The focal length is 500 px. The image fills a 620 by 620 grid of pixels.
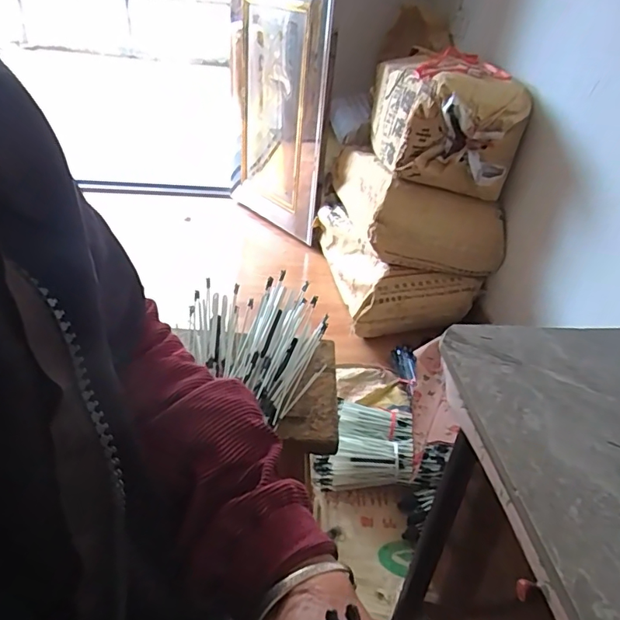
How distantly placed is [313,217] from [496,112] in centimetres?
102.6

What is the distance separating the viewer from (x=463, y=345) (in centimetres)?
45.4

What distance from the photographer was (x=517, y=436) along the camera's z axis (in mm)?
372

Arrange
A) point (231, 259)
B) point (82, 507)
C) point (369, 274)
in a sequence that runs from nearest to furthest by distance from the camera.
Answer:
point (82, 507) < point (369, 274) < point (231, 259)

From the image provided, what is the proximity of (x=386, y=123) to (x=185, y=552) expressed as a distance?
5.224ft

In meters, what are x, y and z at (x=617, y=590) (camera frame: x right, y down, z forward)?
(0.169, 0.154, 0.278)

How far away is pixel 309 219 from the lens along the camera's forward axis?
2236mm

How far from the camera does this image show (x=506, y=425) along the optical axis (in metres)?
0.38

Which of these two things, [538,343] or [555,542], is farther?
[538,343]

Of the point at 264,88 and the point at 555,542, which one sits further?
the point at 264,88

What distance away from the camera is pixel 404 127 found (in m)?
1.44

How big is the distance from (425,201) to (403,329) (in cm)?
44.5

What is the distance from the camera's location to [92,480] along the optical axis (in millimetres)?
158

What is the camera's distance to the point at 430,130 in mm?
1364

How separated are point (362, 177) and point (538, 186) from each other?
23.58 inches

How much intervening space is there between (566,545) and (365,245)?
60.06 inches

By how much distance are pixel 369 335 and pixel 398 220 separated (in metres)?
0.41

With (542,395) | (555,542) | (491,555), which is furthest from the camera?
(491,555)

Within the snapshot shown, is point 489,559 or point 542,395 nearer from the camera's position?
point 542,395

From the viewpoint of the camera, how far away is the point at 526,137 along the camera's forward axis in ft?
4.49

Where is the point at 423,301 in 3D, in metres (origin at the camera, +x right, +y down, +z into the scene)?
(0.379, -0.028, 1.668)

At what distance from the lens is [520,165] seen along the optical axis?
142.4 cm

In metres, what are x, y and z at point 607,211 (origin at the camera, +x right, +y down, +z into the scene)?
(0.852, -0.282, 1.435)
